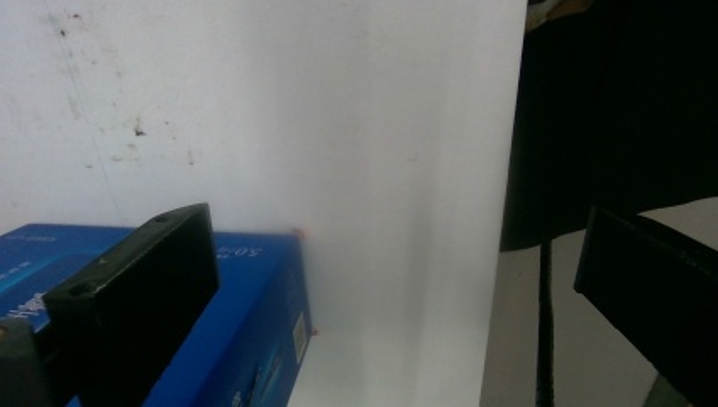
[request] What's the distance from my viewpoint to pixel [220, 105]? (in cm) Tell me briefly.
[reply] The camera sees pixel [220, 105] at a depth of 24.9 centimeters.
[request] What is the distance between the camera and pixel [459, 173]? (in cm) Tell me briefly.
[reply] Along the camera's viewing axis, pixel [459, 173] is 24.4 centimeters out.
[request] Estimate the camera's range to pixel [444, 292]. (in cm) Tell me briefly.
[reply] The depth of pixel [444, 292] is 28.3 centimeters.
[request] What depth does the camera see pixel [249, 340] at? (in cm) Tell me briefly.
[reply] Pixel [249, 340] is at a depth of 19.5 centimeters.
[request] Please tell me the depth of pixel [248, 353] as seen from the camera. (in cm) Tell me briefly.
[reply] From the lens, pixel [248, 353] is about 19.3 centimeters away.
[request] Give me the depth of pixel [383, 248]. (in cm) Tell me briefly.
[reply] Along the camera's viewing axis, pixel [383, 248] is 27.5 centimeters out.
